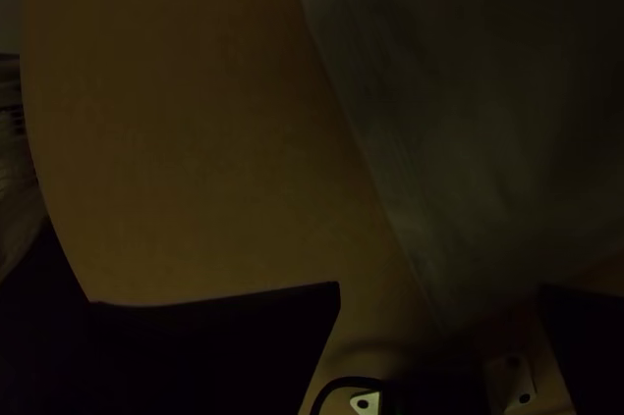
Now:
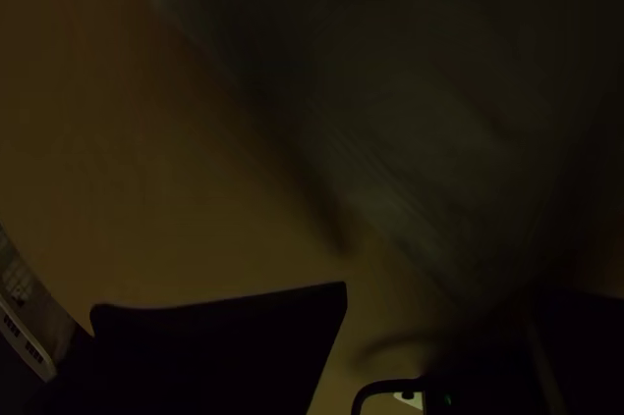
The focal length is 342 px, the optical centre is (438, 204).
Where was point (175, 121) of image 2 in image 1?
[278, 110]
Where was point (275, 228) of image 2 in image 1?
[323, 220]
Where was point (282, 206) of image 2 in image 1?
[337, 205]
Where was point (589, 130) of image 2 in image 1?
[563, 214]
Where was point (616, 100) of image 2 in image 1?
[587, 197]
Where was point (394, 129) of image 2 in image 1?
[439, 177]
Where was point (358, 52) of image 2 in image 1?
[434, 119]
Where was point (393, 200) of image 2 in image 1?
[420, 226]
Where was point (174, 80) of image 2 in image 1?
[292, 81]
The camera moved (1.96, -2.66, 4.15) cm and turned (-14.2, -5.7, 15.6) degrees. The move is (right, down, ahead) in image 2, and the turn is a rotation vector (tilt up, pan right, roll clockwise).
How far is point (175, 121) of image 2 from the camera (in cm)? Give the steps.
In image 1: (278, 110)
Lens distortion: too large to triangulate
Depth by eye ≈ 8.8 cm
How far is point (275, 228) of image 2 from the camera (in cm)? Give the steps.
In image 1: (323, 220)
Lens distortion: too large to triangulate
Depth by eye ≈ 11.3 cm
